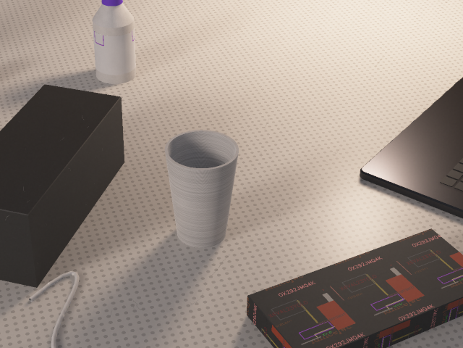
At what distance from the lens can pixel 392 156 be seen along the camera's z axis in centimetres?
119.1

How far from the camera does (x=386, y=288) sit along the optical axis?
0.954 metres

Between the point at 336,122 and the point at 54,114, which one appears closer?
the point at 54,114

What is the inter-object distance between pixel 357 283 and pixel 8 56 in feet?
2.388

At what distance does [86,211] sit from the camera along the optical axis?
1.086 meters

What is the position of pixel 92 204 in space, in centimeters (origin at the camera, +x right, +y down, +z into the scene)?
(-16.5, 3.6, 110.1)

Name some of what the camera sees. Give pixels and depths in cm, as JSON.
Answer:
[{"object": "cup", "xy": [201, 186], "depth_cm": 98.9}]

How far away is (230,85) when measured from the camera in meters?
1.364

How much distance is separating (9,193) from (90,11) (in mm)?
678

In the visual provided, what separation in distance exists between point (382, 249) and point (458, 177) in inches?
7.94

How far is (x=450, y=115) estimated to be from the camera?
4.205 ft

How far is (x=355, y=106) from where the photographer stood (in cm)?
132.2

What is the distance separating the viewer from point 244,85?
1367 mm

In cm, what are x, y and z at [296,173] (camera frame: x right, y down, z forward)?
(8.3, 0.0, 117.6)

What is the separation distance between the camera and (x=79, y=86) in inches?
53.23

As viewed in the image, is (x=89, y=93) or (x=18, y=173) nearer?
(x=18, y=173)

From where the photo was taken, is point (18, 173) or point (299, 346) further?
point (18, 173)

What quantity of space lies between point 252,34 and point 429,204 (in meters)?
0.511
